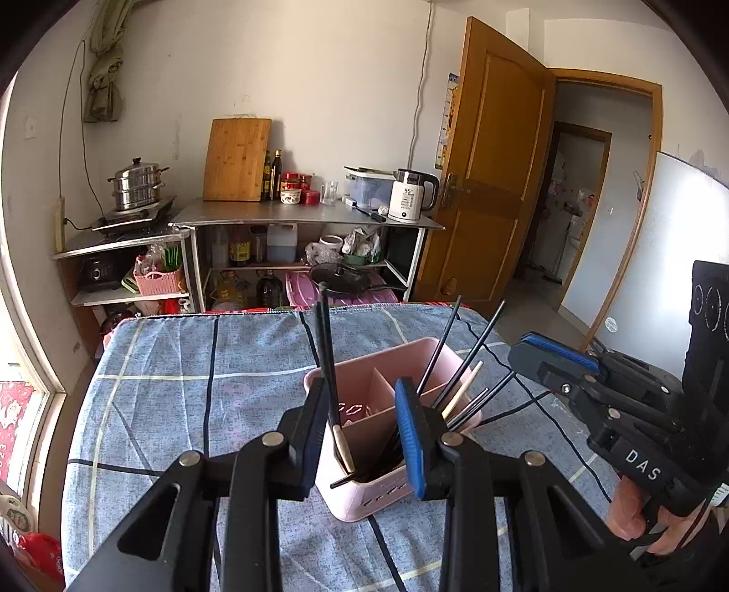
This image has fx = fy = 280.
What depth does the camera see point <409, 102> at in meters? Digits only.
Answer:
1.25
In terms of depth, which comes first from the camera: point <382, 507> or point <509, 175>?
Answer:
point <382, 507>
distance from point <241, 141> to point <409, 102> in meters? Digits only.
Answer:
0.95
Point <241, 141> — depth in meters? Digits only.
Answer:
1.09
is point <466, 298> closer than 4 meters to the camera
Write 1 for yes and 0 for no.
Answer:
1
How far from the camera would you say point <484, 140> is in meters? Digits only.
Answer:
1.15
